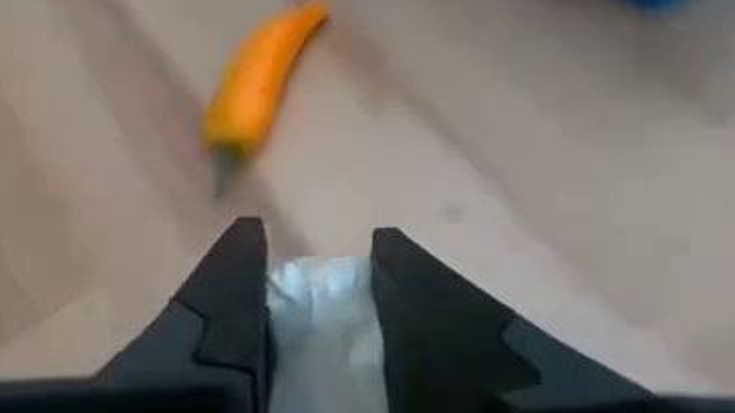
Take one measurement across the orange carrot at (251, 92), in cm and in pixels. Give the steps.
Physical span: about 4.7 cm
Edge pixels: (217, 162), (294, 7)
Apparent span = sqrt((294 - 217)^2 + (162 - 7)^2) = 173 px
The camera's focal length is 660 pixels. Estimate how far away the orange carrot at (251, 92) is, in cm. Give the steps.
Distance from the camera = focal length * physical span / apparent span = 660 * 4.7 / 173 = 17.9 cm
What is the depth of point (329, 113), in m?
0.17
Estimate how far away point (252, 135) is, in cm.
16.3
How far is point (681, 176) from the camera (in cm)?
15.0
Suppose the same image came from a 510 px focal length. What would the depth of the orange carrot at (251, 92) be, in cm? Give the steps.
Distance from the camera = focal length * physical span / apparent span = 510 * 4.7 / 173 = 13.9 cm
